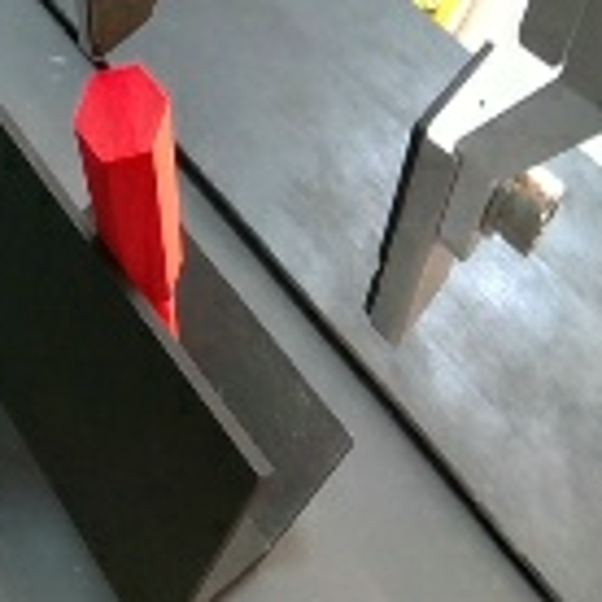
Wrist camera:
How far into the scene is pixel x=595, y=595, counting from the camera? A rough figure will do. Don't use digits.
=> three hundred fifty-seven millimetres
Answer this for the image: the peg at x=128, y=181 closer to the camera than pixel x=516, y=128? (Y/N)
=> N
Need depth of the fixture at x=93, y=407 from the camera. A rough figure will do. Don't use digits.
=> one hundred seventy-four millimetres
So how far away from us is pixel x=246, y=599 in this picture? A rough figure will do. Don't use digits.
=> two hundred six millimetres
